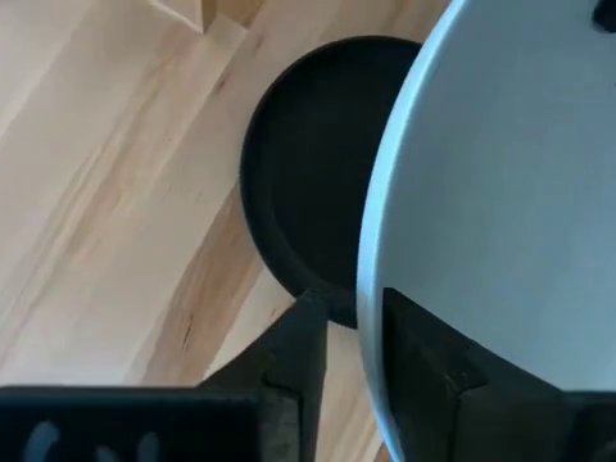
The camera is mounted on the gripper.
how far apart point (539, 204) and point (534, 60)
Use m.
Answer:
Roughly 0.05 m.
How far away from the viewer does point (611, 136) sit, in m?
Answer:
Roughly 0.14 m.
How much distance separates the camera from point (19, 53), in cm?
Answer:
Roughly 26 cm.
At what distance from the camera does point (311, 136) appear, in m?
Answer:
Roughly 0.29 m.
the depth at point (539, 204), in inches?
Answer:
Roughly 5 in.
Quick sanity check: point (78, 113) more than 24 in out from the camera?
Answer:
No.
